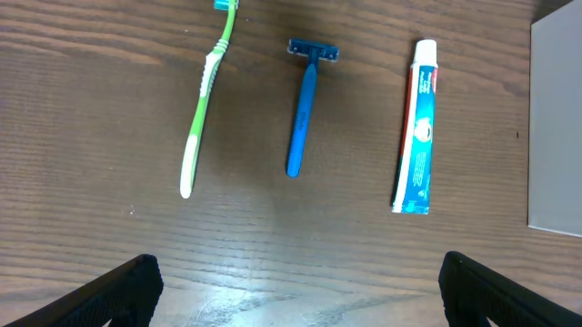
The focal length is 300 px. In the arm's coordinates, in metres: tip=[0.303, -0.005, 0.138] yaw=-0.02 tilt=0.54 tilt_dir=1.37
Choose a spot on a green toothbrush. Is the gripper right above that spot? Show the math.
Green toothbrush: pixel (205, 100)
Going straight down, the gripper lands at: (272, 219)
Error right in the image ≈ -0.056 m
Error up in the image ≈ 0.095 m
Image right, in the arm's axes = (cos(yaw), sin(yaw)) = (cos(-0.02), sin(-0.02)) = (1.000, -0.020)
Image up, in the arm's axes = (-sin(yaw), cos(yaw)) = (0.020, 1.000)
Move = error right × image right + error up × image up = -0.056 × (1.000, -0.020) + 0.095 × (0.020, 1.000) = (-0.054, 0.096) m
New position = tip + move = (0.303, -0.005) + (-0.054, 0.096) = (0.249, 0.091) m
Length of the move = √((-0.054)² + 0.096²) = 0.110 m
Lined up (within 0.02 m)? 0.110 ≥ 0.02, so no
